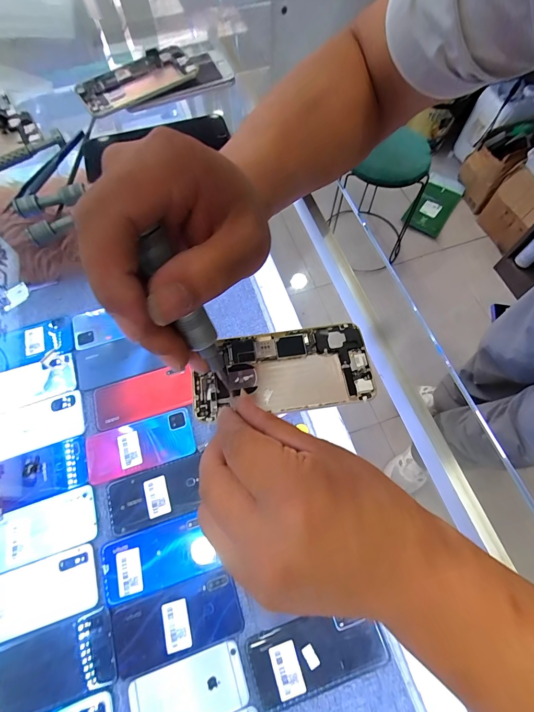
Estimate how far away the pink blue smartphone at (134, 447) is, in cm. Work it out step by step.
Edges: (87, 462), (193, 431)
Actual span across the line of sight ~ 16.8 cm
Apparent span = sqrt((193 - 87)**2 + (462 - 431)**2) = 110 px
Focal length ~ 330 px
Distance from the camera = focal length * actual span / apparent span = 330 * 16.8 / 110 = 50.4 cm
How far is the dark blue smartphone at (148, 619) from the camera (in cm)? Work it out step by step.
Edges: (114, 647), (239, 599)
Actual span across the line of sight ~ 16.9 cm
Apparent span = sqrt((239 - 114)**2 + (647 - 599)**2) = 134 px
Distance from the camera = focal length * actual span / apparent span = 330 * 16.9 / 134 = 41.6 cm
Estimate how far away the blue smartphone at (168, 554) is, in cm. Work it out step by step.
Edges: (103, 585), (209, 543)
Actual span across the line of sight ~ 15.4 cm
Apparent span = sqrt((209 - 103)**2 + (585 - 543)**2) = 114 px
Distance from the camera = focal length * actual span / apparent span = 330 * 15.4 / 114 = 44.6 cm
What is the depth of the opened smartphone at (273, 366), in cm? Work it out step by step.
Edges: (192, 384), (370, 361)
Actual span across the line of sight ~ 14.0 cm
Apparent span = sqrt((370 - 192)**2 + (384 - 361)**2) = 179 px
Distance from the camera = focal length * actual span / apparent span = 330 * 14.0 / 179 = 25.8 cm
